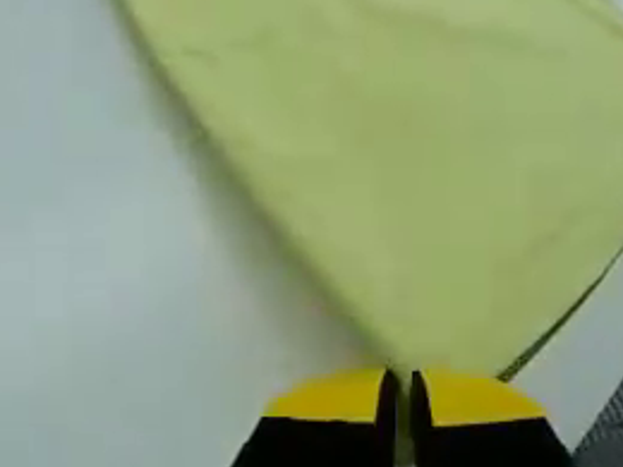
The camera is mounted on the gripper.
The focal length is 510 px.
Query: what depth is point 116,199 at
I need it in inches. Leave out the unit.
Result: 5.8
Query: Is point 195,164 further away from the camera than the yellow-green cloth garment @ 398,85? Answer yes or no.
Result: no
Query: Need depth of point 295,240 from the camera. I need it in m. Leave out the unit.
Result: 0.158
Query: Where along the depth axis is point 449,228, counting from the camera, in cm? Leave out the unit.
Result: 16.8
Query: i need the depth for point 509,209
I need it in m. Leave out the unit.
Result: 0.181
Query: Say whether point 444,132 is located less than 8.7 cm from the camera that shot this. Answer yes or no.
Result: no
